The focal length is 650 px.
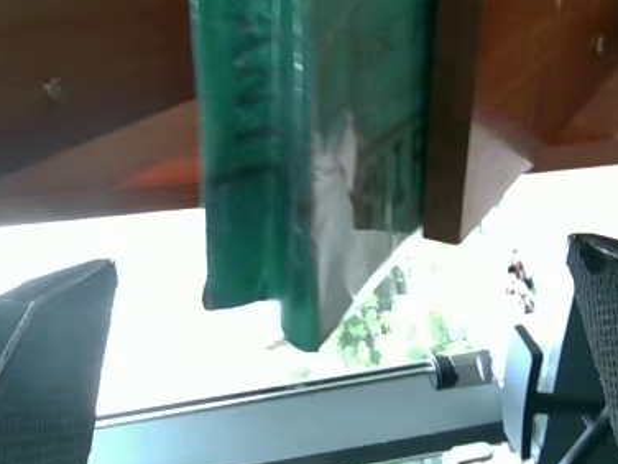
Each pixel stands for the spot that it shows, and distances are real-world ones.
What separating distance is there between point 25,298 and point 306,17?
0.163 ft

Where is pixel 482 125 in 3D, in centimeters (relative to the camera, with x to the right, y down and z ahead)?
(3.4, -2.1, 13.0)

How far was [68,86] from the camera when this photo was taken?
0.210m

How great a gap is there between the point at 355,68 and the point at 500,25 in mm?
45

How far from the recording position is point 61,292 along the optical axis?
8.1 centimetres

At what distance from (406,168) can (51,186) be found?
11.5 cm

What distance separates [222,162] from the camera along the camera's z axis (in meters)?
0.089

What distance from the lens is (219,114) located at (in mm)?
87

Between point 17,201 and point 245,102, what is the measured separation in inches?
4.89

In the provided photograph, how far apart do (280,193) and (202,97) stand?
17 mm

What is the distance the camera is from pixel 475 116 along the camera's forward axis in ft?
0.408

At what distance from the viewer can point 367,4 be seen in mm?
95

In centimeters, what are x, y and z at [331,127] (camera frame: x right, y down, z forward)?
(0.3, -1.5, 9.1)

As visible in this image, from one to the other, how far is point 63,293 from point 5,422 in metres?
0.020

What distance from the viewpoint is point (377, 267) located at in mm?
120

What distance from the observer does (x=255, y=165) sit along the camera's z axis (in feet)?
0.294

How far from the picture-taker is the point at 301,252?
93 millimetres

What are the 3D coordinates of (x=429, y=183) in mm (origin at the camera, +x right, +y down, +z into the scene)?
(24, -10, 133)
